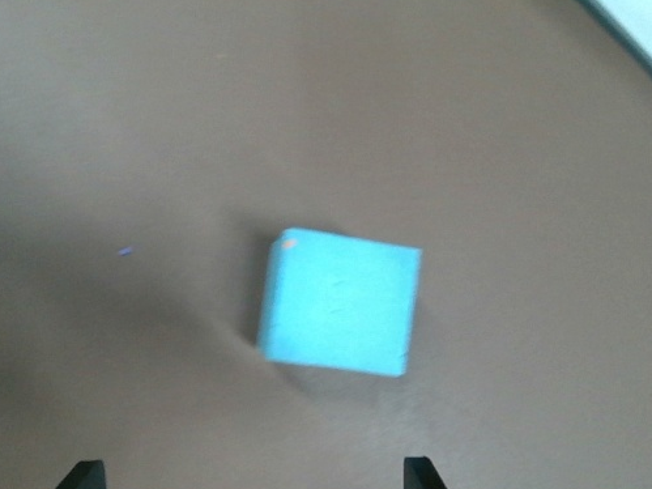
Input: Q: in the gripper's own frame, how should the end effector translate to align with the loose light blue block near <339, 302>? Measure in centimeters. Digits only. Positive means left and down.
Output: [-3.4, -4.2]
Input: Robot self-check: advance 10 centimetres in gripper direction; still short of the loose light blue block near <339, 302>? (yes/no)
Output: No.
